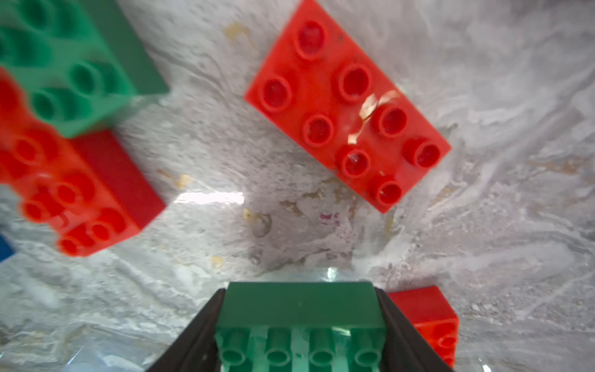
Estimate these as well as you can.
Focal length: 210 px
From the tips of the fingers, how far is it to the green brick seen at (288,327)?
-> 21 millimetres
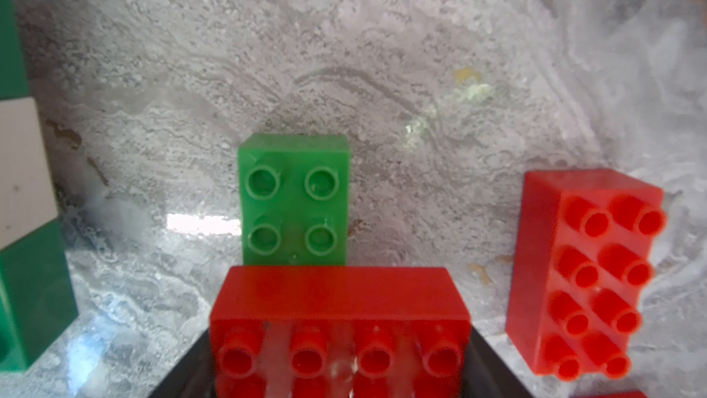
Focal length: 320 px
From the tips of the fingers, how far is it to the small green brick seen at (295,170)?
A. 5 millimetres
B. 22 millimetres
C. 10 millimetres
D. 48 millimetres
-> D
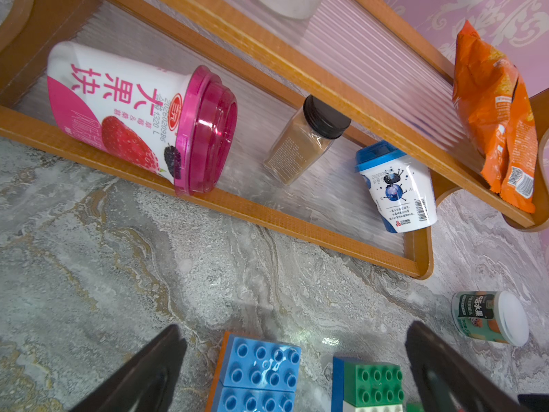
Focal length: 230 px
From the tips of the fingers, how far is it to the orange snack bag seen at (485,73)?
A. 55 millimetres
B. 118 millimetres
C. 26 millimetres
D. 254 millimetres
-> D
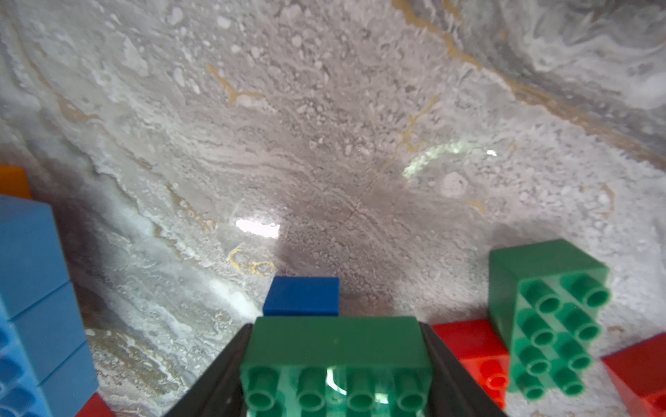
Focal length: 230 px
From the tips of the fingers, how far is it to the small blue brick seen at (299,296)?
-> 21 millimetres
